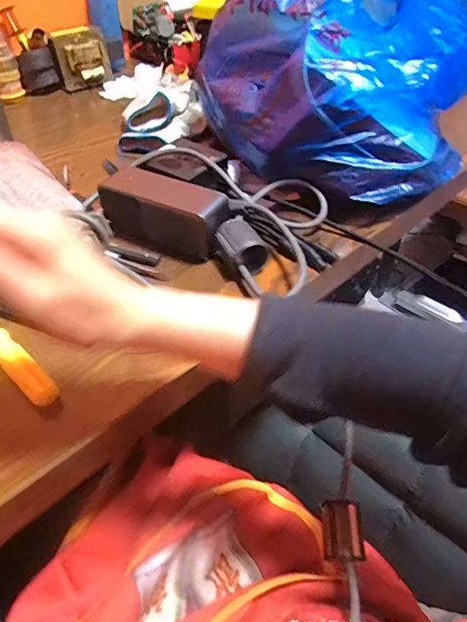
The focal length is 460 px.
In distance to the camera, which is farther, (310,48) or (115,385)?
(310,48)

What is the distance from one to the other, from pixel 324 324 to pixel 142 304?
107 mm

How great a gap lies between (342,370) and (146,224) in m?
0.280

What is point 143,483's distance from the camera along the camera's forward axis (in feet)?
1.438

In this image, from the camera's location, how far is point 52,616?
357 millimetres

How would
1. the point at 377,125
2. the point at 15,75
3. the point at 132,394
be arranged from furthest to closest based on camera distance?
1. the point at 15,75
2. the point at 377,125
3. the point at 132,394

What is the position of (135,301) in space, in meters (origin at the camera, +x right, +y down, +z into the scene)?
(-0.057, -0.006, 0.270)

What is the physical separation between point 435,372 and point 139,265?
0.932 feet

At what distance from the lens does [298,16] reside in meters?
0.456

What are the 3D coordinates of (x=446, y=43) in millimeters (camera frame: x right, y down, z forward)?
(210, -264, 448)

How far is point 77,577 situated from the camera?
14.69 inches

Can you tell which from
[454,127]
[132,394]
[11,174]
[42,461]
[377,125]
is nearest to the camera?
[42,461]

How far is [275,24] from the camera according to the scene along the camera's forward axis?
1.533 feet

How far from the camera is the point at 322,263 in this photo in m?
0.441

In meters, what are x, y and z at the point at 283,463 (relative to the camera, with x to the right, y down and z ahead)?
(0.060, 0.183, 0.554)

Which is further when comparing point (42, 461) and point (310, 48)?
point (310, 48)

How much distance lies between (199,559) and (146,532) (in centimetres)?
4.9

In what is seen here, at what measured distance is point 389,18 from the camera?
0.495 m

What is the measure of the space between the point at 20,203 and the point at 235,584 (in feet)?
1.191

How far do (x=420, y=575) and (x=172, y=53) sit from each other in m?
0.861

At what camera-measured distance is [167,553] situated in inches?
13.89

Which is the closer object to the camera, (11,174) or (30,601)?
(30,601)

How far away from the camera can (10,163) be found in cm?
42.1
